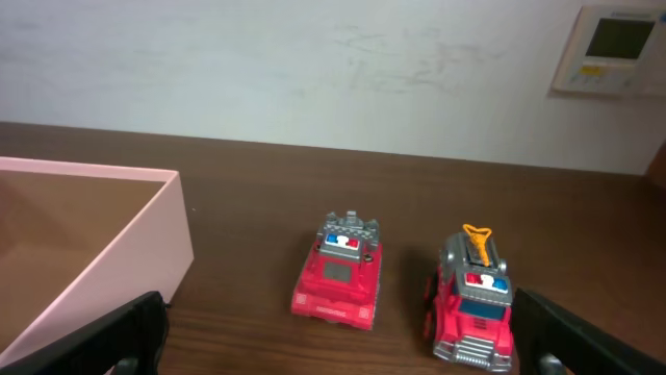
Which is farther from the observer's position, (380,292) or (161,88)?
(161,88)

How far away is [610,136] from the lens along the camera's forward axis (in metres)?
0.583

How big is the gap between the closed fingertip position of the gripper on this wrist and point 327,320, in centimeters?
21.9

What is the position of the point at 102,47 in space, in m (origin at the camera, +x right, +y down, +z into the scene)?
(-0.383, -0.234, 0.563)

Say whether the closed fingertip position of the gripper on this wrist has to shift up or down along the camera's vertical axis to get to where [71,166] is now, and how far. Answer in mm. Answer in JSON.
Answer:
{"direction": "up", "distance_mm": 53}

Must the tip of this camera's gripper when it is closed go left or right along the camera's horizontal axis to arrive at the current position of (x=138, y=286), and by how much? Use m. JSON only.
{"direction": "left", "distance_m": 0.132}

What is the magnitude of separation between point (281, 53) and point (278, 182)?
0.218 metres

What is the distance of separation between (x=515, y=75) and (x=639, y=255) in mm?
307

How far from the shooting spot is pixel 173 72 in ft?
1.896

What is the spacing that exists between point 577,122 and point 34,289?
77.0cm

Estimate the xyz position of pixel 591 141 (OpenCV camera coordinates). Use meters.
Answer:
(0.461, -0.080, 0.590)

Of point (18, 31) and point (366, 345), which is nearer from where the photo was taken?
point (366, 345)

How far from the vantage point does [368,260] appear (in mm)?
289

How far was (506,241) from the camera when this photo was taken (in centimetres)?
41.6

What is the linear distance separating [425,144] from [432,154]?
2.5 cm

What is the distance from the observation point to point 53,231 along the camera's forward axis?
336 mm

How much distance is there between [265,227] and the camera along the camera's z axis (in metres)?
0.407

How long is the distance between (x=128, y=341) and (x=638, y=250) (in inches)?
21.67

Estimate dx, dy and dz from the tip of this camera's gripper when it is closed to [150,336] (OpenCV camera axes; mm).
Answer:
(-47, 5, -6)

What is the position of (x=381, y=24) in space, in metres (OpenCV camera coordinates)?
(0.080, -0.250, 0.521)

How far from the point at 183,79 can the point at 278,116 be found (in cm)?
17.3

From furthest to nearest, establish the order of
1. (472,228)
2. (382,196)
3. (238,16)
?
(238,16)
(382,196)
(472,228)

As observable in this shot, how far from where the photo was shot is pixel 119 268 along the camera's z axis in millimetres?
206

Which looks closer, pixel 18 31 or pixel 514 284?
pixel 514 284

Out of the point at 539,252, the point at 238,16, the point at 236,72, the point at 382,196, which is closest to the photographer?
the point at 539,252

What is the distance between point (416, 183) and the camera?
0.528m

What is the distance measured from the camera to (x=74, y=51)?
56.9 cm
